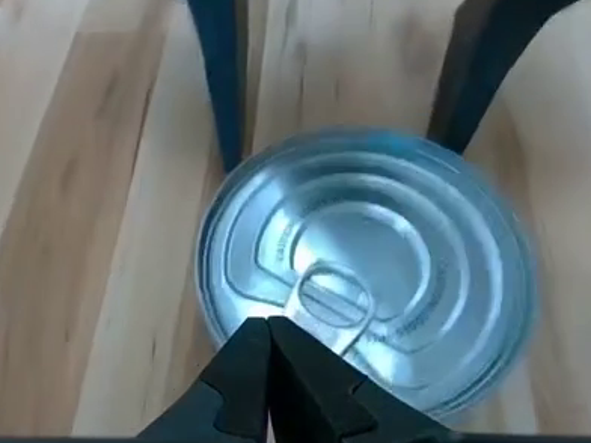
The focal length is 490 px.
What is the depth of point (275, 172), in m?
0.135
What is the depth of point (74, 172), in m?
0.186
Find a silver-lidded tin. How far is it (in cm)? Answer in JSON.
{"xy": [362, 237], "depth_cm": 12.6}
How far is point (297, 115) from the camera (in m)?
0.191
